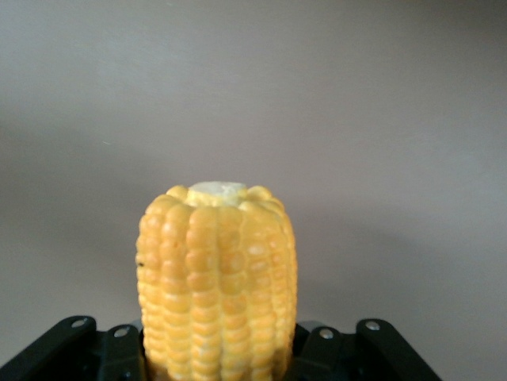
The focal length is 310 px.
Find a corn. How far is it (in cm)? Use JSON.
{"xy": [215, 258], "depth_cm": 9.8}
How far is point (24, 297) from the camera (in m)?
0.347
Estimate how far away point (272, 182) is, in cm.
30.3
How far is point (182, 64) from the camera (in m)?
0.292
